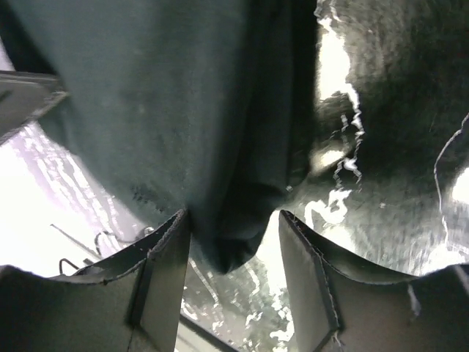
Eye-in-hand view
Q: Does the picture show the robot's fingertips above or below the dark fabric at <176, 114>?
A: below
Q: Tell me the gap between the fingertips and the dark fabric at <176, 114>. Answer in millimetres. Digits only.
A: 68
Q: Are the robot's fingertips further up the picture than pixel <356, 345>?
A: yes
